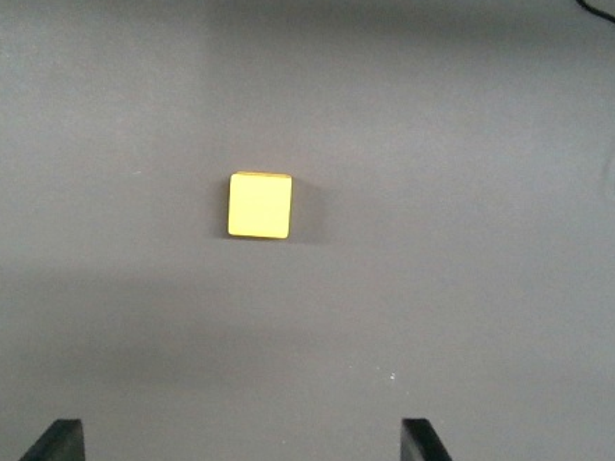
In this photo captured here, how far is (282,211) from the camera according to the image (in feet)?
1.50

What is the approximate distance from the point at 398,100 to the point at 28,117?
0.34m

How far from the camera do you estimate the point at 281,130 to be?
0.49 m

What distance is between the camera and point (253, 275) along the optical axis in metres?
0.51

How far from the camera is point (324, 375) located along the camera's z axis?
1.721ft

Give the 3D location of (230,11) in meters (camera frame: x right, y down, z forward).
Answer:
(-0.068, -0.192, 0.474)

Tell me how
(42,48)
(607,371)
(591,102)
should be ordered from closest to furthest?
1. (42,48)
2. (591,102)
3. (607,371)

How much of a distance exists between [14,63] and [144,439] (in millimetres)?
379

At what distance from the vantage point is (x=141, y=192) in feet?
1.61

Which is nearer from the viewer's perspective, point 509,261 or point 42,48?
point 42,48

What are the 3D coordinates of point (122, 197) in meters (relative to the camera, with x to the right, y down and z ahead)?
(-0.172, -0.031, 0.490)

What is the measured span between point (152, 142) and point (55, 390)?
0.26 meters

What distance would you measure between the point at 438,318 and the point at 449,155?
0.15 metres

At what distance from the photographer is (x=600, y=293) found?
1.730 ft

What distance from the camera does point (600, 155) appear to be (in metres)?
0.51

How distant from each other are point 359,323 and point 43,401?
32.2cm

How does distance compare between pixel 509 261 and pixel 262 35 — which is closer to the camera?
pixel 262 35

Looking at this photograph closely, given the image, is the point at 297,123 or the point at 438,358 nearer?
the point at 297,123

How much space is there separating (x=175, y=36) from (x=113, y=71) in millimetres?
63

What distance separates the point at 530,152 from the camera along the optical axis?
50.6 centimetres

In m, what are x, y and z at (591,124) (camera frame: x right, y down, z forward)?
(0.255, -0.095, 0.506)

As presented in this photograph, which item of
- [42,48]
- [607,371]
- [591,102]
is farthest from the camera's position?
[607,371]

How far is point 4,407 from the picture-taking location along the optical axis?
51.2 centimetres
